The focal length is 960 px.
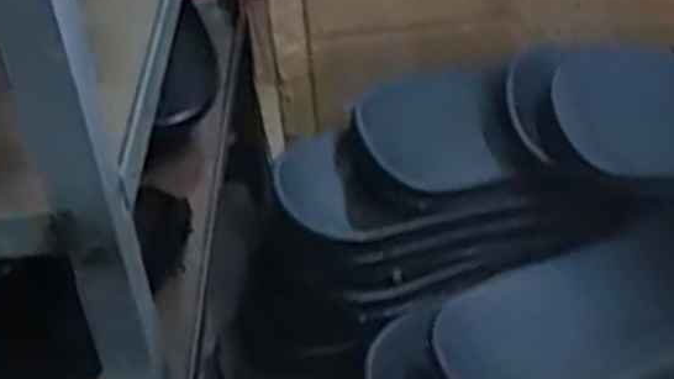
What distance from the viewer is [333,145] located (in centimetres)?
46.2

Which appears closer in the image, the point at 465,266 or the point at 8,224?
the point at 465,266

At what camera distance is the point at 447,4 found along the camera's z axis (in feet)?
1.758

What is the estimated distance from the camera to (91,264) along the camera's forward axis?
21.38 inches

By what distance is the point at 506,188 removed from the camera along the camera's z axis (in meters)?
0.448

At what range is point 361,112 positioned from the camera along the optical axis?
1.473 ft

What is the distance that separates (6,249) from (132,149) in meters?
0.088

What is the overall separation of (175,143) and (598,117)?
547 millimetres

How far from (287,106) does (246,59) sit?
55.0cm

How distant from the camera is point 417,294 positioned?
0.454 meters

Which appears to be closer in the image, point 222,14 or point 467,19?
point 467,19

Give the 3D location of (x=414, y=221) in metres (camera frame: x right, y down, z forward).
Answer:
(0.035, 0.015, 0.438)

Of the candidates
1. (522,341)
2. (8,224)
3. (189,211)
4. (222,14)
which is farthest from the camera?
(222,14)

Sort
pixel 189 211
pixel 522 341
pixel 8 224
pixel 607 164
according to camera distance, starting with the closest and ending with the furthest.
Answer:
1. pixel 522 341
2. pixel 607 164
3. pixel 8 224
4. pixel 189 211

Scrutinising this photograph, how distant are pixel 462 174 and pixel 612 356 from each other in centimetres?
11.4

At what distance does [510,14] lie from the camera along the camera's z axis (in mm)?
548

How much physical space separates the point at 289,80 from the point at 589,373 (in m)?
0.248

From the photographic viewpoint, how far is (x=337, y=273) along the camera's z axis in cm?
44.0

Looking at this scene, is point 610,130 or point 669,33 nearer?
point 610,130

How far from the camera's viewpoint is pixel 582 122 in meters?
0.431

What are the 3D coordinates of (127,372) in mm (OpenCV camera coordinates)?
(-116, 102, 563)

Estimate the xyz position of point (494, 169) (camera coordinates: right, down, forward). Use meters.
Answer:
(0.076, -0.009, 0.457)

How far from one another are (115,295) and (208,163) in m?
0.385
